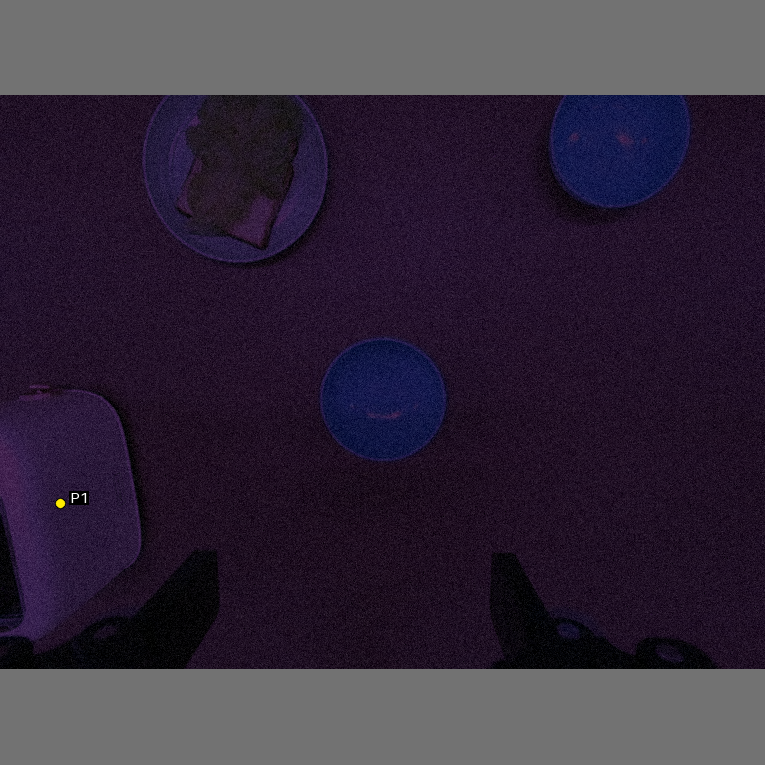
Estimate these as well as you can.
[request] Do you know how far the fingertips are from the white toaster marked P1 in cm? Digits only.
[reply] 41.8
